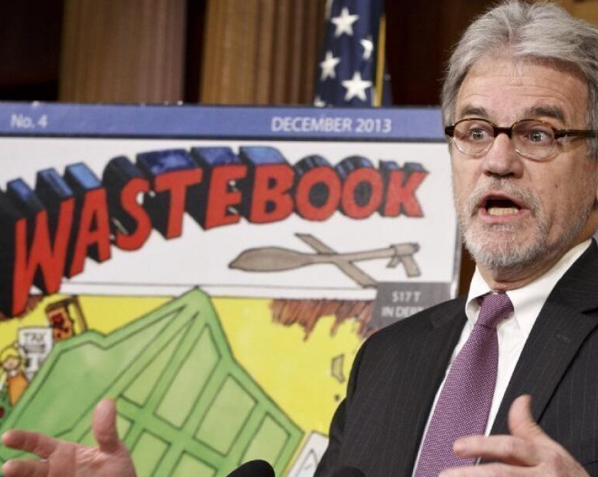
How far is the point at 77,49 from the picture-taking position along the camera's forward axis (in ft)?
18.4

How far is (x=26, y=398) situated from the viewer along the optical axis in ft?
11.8

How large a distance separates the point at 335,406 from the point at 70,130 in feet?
3.12

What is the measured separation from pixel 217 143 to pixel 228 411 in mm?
647

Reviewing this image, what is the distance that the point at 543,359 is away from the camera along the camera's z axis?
2.20 metres

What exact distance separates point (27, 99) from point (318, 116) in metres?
3.49

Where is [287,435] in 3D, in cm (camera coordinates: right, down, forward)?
(-3, 44, 341)

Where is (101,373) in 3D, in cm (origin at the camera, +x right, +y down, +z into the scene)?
(-46, 31, 356)

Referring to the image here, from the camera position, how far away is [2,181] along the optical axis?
12.3ft

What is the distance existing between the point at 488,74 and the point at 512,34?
0.07 m

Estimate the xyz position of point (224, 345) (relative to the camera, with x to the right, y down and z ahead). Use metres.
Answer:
(-0.17, 0.24, 3.51)

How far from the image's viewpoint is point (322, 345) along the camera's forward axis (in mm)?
3463

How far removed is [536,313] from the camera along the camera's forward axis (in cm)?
233

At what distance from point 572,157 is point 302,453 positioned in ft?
4.12

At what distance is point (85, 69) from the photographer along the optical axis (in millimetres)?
5570

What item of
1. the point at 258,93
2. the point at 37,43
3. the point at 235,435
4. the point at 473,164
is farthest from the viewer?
the point at 37,43

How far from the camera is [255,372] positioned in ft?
11.4

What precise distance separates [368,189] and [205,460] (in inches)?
28.3

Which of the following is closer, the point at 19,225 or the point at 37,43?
the point at 19,225

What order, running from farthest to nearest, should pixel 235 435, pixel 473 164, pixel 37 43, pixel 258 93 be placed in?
pixel 37 43
pixel 258 93
pixel 235 435
pixel 473 164

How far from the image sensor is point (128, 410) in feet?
11.5

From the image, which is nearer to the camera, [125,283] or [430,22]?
[125,283]
